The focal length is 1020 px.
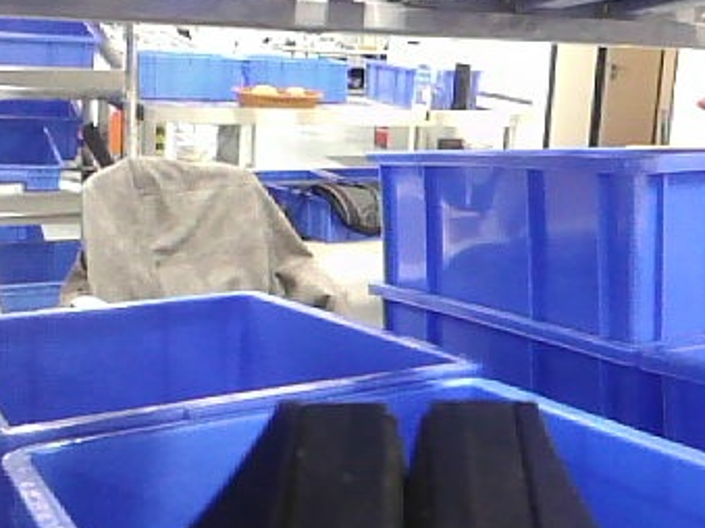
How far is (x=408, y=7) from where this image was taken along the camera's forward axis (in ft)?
3.401

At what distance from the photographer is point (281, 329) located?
1.001 meters

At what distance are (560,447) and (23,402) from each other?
56.5 centimetres

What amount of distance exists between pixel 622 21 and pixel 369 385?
0.689 metres

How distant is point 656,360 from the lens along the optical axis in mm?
793

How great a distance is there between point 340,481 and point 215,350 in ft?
3.154

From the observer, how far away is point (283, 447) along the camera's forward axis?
0.346 ft

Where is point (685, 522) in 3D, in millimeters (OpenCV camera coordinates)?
(166, 129, 523)

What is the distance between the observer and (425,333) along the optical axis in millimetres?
1052

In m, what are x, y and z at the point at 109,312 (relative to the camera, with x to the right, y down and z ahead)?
(-0.236, 0.047, 1.015)

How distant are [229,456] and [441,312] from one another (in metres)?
0.398

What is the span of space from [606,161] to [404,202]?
274mm

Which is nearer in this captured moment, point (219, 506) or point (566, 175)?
point (219, 506)

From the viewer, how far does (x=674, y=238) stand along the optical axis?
2.740ft

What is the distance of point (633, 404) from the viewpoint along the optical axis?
82.1 cm

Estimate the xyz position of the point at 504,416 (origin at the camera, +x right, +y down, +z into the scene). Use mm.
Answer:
(16, 16, 111)

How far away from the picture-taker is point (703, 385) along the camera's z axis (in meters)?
0.763

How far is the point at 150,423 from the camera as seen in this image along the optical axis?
635 mm

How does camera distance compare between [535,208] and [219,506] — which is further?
[535,208]

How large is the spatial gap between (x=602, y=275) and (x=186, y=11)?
441 mm
